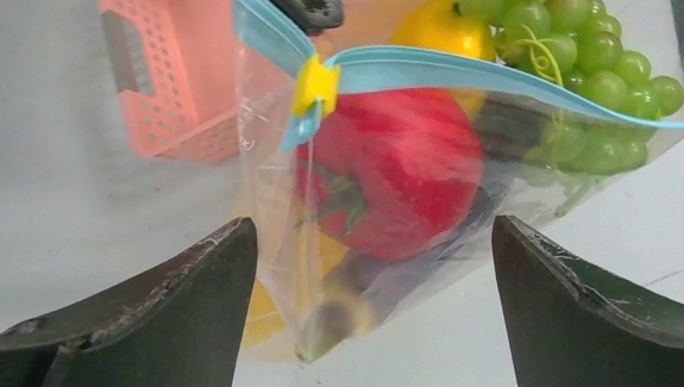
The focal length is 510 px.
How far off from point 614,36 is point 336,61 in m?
0.148

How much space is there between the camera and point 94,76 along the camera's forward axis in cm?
55.1

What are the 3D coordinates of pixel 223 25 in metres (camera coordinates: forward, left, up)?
(0.496, 0.114, 0.163)

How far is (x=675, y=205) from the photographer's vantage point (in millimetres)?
341

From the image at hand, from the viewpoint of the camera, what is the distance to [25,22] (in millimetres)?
602

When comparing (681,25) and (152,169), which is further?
(152,169)

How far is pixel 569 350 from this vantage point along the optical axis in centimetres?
8.9

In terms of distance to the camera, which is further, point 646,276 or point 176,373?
point 646,276

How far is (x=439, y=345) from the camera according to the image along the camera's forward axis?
38.5 cm

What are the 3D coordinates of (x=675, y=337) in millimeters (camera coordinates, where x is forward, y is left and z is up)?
(64, -43, -19)

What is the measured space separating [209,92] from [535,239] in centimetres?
42.0

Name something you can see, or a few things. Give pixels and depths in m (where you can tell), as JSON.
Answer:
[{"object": "zip-top bag", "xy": [273, 182]}, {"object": "red round fruit", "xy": [393, 164]}, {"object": "pink basket", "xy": [162, 57], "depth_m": 0.480}, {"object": "light blue zipper", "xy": [537, 81]}, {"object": "green grapes", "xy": [548, 22], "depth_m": 0.202}, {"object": "small yellow slider", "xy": [314, 87], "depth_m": 0.119}]

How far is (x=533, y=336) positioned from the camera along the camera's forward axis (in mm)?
108

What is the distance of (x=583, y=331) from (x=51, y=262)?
0.557m

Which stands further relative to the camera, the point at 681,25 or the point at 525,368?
the point at 681,25

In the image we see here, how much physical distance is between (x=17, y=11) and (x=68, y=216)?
0.879 ft

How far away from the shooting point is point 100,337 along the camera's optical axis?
0.071 metres

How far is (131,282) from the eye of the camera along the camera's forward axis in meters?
0.100
